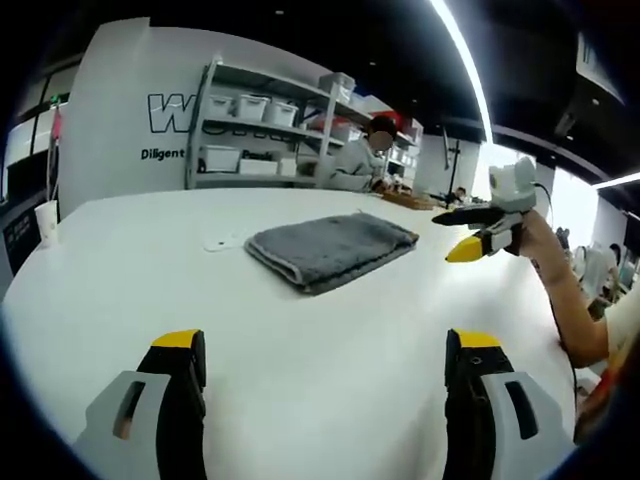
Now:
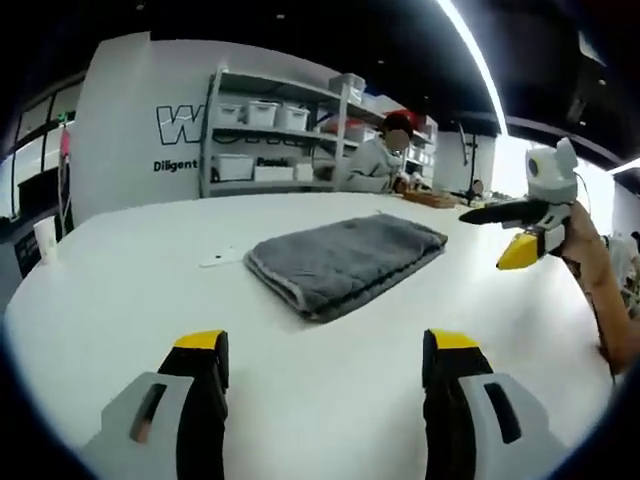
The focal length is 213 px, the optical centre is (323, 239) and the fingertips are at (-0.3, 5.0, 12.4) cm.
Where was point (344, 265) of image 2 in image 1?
[329, 252]
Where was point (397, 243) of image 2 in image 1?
[374, 238]
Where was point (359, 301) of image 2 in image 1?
[342, 280]
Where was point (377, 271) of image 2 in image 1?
[356, 259]
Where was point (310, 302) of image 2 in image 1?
[305, 277]
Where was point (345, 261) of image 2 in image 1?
[330, 249]
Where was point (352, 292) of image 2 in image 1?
[336, 273]
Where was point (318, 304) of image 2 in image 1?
[311, 279]
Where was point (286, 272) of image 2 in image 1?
[285, 255]
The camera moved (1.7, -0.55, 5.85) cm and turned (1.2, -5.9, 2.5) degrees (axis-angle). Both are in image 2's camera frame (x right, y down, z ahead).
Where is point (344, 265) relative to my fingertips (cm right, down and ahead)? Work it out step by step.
In image 1: (329, 252)
Lens distortion: small
With the camera's turn undone = (329, 252) rotated by (-1.2, 5.9, -2.5) degrees = (352, 256)
Disparity in y = 256 - 265 = -9 px, too small to triangulate
Depth by eye ≈ 23.3 cm
Right of the camera = (x - centre x) × depth / focal length = (344 - 323) × 23.3 / 213 = 2.3 cm
Down from the camera = (y - centre y) × depth / focal length = (265 - 239) × 23.3 / 213 = 2.8 cm
From the fingertips = (right, down, depth) - fingertips = (2.3, 2.8, 23.3) - (-0.3, 5.0, 12.4) = (2.6, -2.2, 10.9) cm
Is that point where the fingertips would close? no
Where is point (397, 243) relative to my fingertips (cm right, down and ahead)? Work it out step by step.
In image 1: (374, 238)
Lens distortion: small
With the camera's turn undone = (374, 238) rotated by (-1.2, 5.9, -2.5) degrees = (398, 240)
Disparity in y = 240 - 243 = -3 px, too small to triangulate
Depth by eye ≈ 31.1 cm
Right of the camera ≈ 11.3 cm
Down from the camera ≈ 0.6 cm
From the fingertips = (right, down, depth) - fingertips = (11.3, 0.6, 31.1) - (-0.3, 5.0, 12.4) = (11.6, -4.4, 18.7) cm
Is that point where the fingertips would close? no
